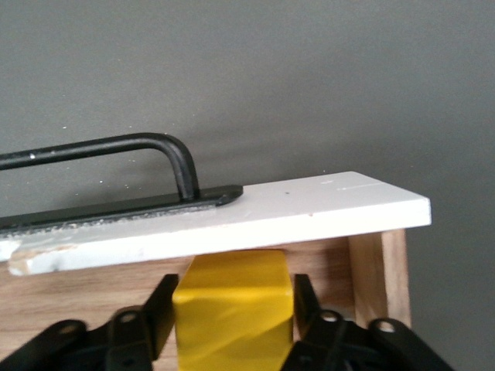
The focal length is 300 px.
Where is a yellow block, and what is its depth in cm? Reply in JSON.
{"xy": [233, 297], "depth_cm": 12.0}
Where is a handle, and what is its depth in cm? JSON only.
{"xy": [165, 143], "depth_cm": 13.1}
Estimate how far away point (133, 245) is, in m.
0.102
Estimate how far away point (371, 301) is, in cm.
13.9
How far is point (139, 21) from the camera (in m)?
0.253
